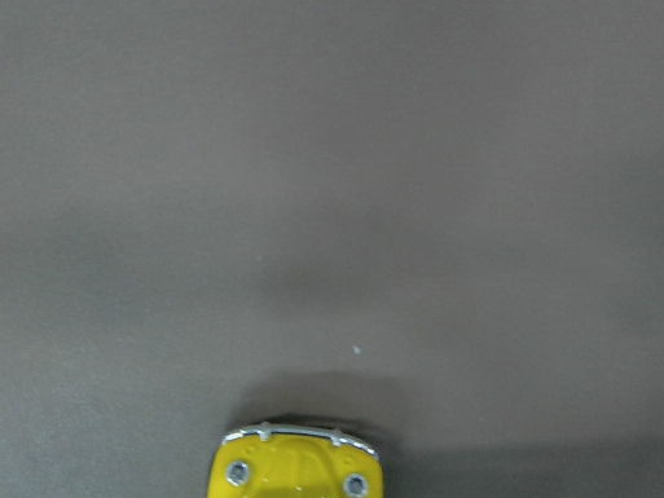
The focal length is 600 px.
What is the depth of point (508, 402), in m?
0.167
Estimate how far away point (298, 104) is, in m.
0.136
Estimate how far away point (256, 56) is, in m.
0.132
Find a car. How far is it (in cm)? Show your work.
Position in the image: (277, 472)
Opposite edges: (211, 472), (382, 472)
Apparent size = 382 − 211 = 171 px
Physical size ≈ 4.6 cm
Depth = focal length × physical size / apparent size = 600 × 4.6 / 171 = 16.1 cm
